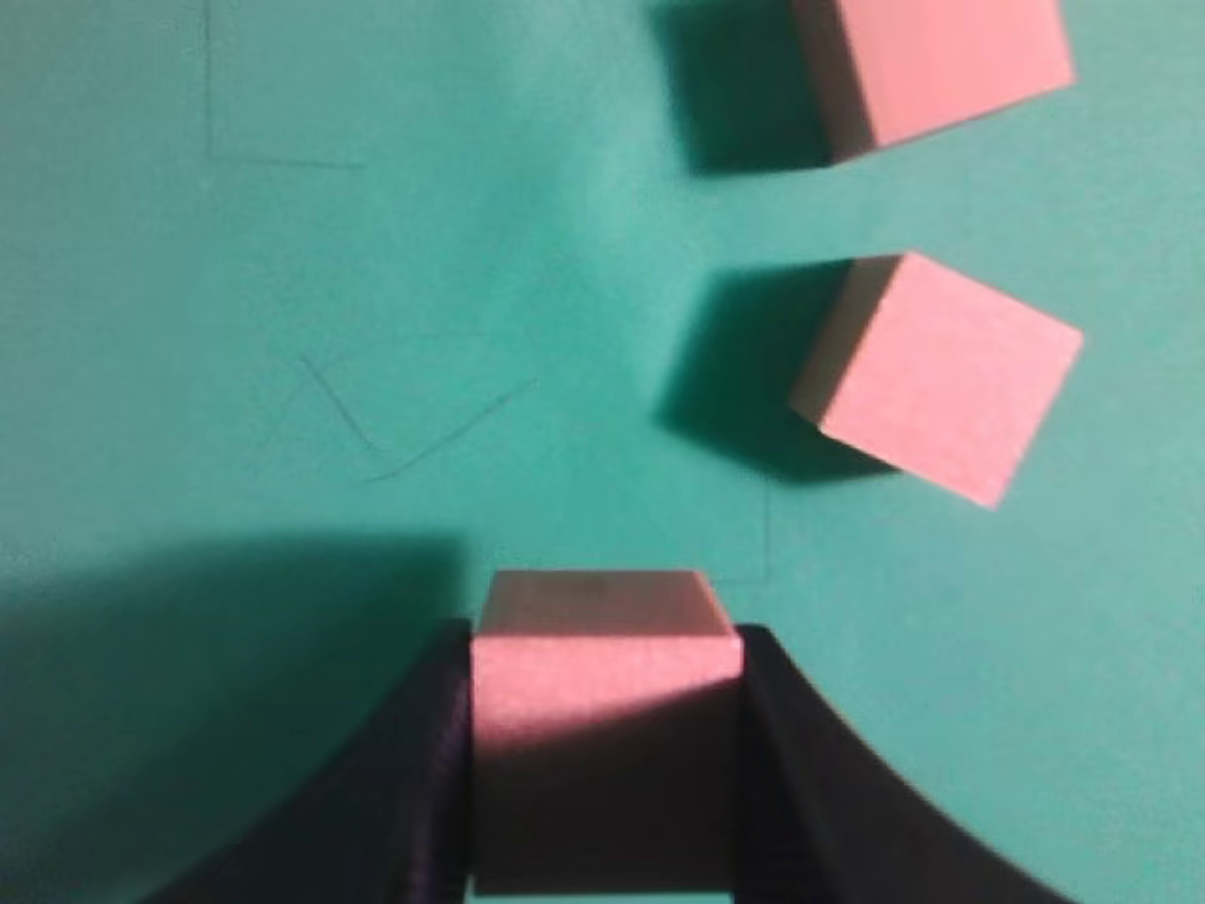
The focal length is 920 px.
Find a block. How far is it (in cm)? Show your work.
Position in the image: (934, 371)
Edges: (890, 463), (977, 284)
Size in pixels = sqrt((977 - 890)**2 + (463 - 284)**2) = 199 px
True size ~ 3.0 cm
Distance = focal length * true size / size in pixels = 920 * 3.0 / 199 = 13.9 cm
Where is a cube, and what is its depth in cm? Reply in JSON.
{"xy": [906, 70], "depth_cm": 13.6}
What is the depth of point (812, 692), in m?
0.098
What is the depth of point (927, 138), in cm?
16.5
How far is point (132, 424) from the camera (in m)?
0.175
